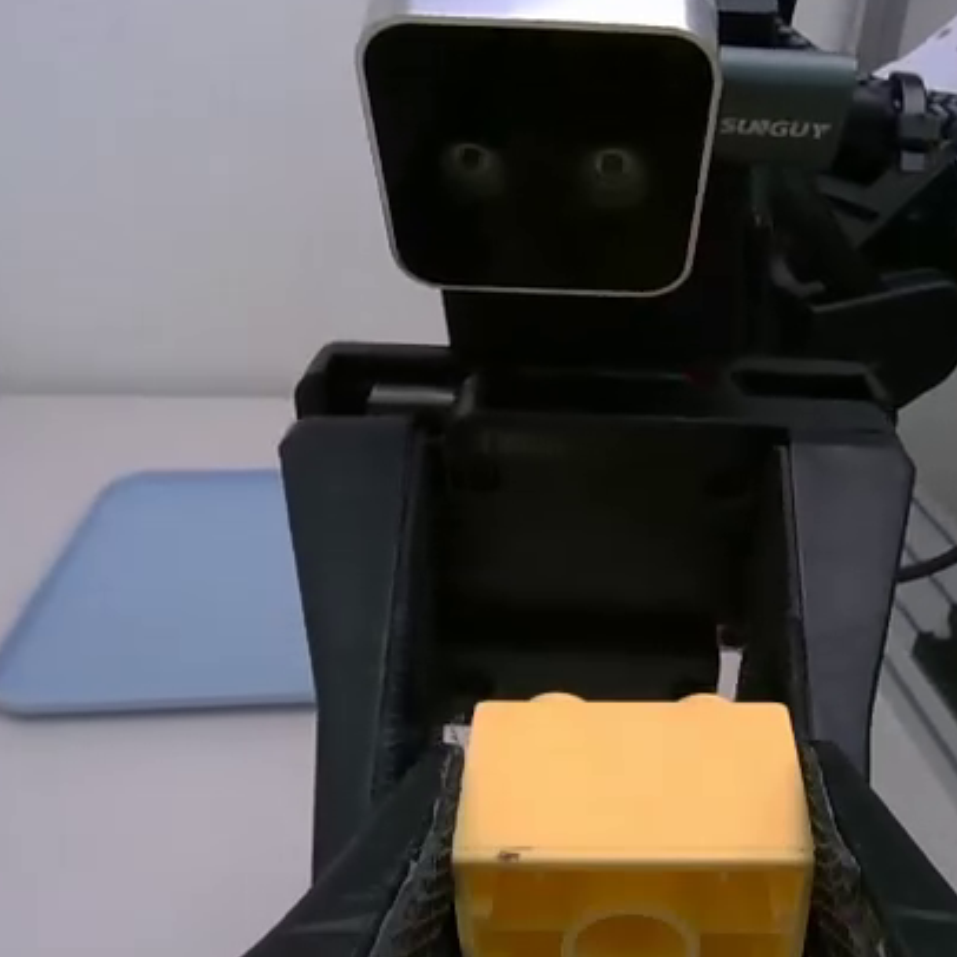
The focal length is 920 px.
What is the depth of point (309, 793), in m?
0.468
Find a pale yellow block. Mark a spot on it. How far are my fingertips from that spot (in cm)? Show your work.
Where the fingertips would meet: pixel (611, 800), depth ≈ 9.5 cm
Pale yellow block: pixel (630, 852), depth ≈ 7.7 cm
Forward = object depth - fingertip depth = 7.7 - 9.5 = -1.8 cm
Right of the fingertips ≈ 0.1 cm
Down from the fingertips ≈ -0.2 cm
Total distance = √(forward² + right² + down²) = √((-1.8)² + 0.1² + (-0.2)²) = 1.8 cm
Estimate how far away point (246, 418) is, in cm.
84.6
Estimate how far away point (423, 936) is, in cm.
7.6
